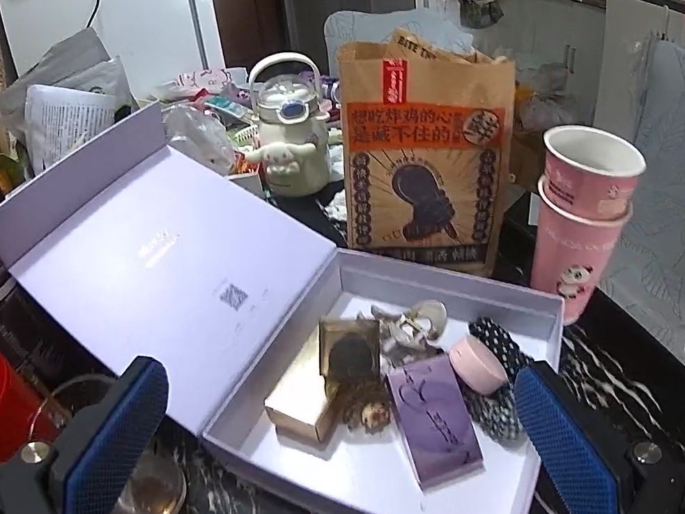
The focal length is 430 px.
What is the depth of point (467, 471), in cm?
27.5
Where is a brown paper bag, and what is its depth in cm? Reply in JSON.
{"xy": [426, 116], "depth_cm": 34.1}
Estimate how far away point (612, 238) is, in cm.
29.9
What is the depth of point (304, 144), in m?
0.53
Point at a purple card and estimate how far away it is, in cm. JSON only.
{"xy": [430, 409], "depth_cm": 28.9}
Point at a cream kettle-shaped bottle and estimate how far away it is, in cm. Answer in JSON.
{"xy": [290, 150], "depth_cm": 53.2}
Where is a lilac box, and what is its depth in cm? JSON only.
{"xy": [143, 252], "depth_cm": 34.4}
